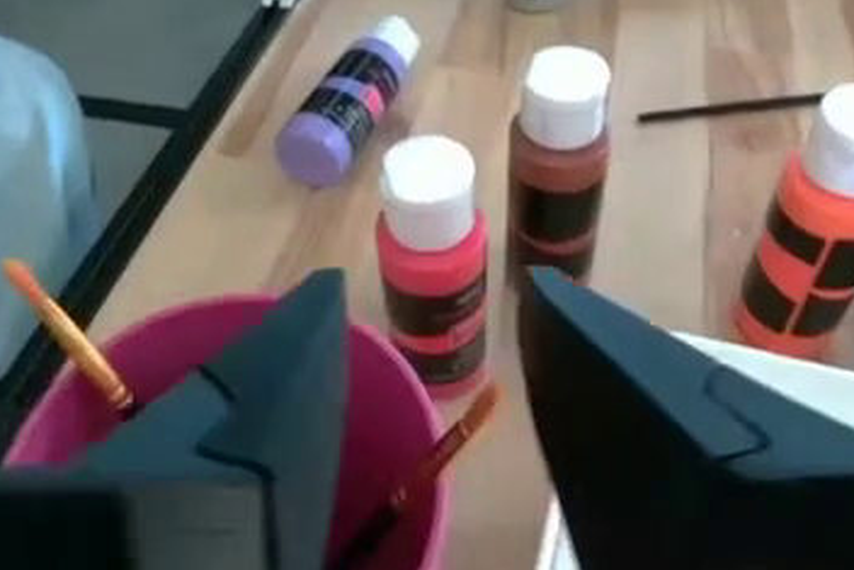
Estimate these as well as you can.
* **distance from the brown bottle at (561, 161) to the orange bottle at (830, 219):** 80 mm
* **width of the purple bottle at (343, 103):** 33 mm
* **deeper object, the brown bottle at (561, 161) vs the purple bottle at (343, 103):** The purple bottle
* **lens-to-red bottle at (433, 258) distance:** 228 mm
